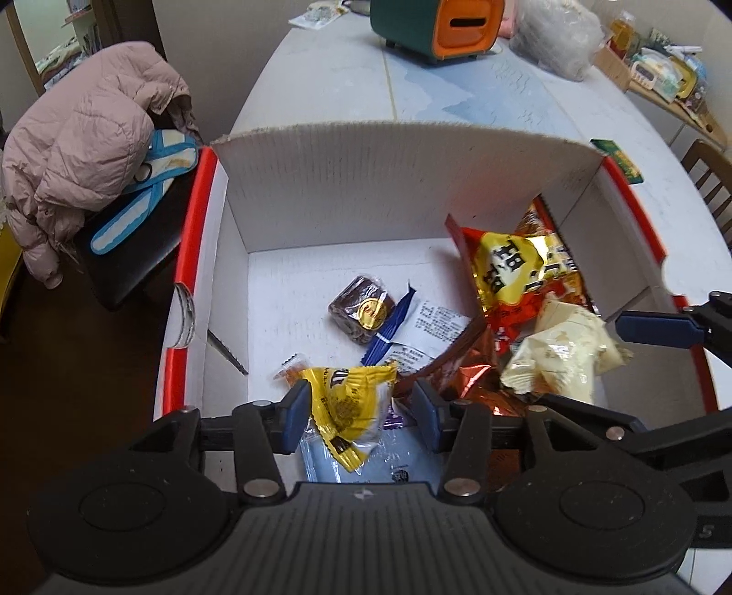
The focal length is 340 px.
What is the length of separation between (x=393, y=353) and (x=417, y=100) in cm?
33.8

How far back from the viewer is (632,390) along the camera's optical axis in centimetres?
18.6

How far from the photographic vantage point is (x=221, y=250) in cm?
18.5

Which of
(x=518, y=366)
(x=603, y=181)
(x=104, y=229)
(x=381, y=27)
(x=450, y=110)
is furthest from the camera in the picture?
(x=104, y=229)

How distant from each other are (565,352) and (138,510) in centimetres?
17.8

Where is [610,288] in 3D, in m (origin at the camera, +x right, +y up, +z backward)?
(0.187, 0.013, -0.209)

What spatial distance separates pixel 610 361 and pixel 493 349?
8.7cm

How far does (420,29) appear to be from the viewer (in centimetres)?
36.9

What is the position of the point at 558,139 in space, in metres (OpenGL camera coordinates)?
(0.133, 0.113, -0.185)

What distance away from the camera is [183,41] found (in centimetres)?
70.6

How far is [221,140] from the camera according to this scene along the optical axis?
6.54 inches

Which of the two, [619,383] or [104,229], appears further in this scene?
[104,229]

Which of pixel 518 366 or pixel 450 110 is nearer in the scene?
pixel 518 366

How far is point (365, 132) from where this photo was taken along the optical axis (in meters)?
0.18

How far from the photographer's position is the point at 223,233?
7.45 inches

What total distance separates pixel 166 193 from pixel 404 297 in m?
0.71

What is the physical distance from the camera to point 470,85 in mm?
412

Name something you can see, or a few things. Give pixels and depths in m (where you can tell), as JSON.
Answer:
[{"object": "yellow pack", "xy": [348, 403]}, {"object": "box", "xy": [316, 183], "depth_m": 0.207}]
